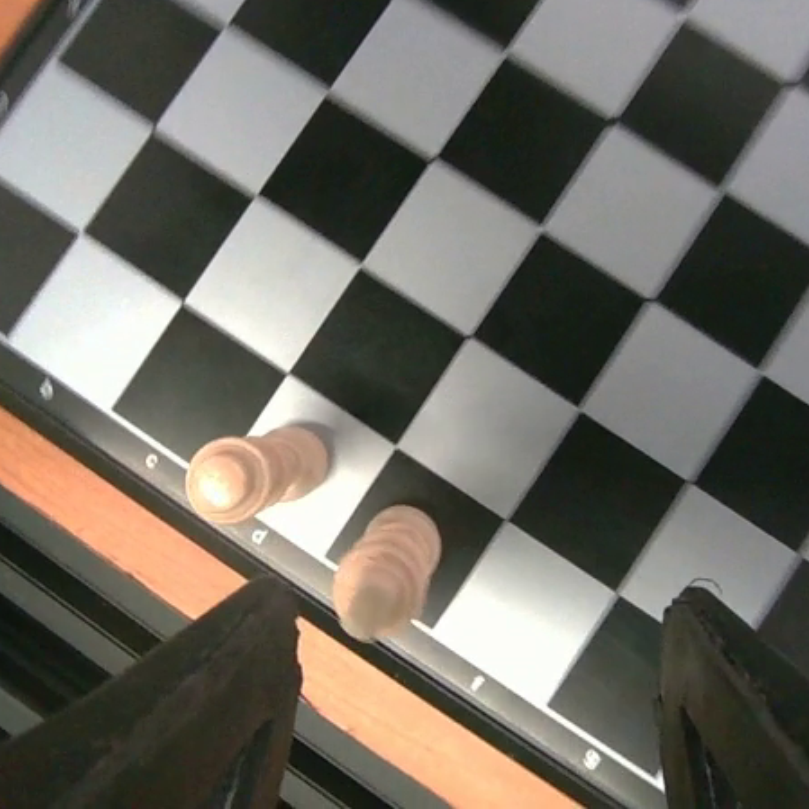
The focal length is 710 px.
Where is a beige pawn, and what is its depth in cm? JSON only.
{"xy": [382, 575], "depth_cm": 11.7}
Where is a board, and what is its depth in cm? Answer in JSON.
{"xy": [635, 254], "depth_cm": 17.1}
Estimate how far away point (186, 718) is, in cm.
6.3
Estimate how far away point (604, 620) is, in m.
0.17
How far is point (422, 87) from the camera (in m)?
0.17
